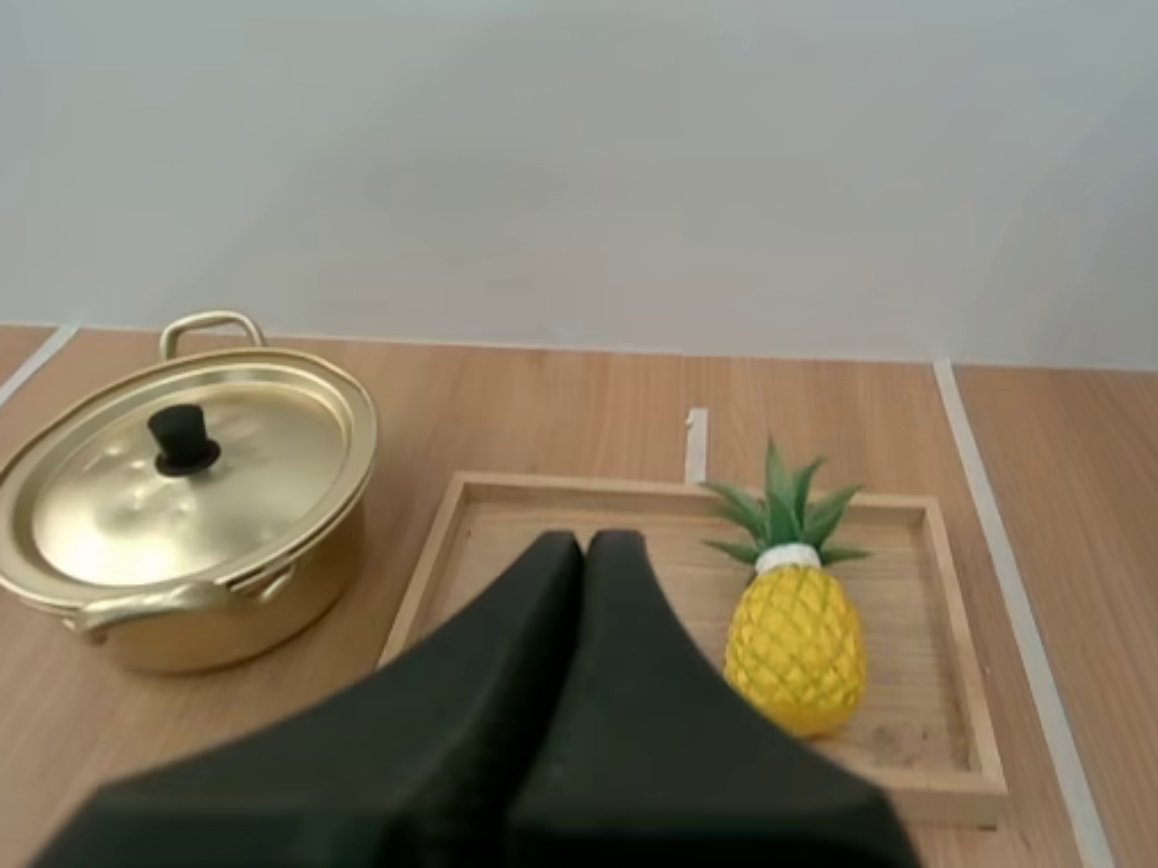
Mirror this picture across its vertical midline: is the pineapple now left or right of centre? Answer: left
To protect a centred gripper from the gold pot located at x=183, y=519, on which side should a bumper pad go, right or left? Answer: left
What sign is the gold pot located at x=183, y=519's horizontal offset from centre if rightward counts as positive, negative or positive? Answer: negative
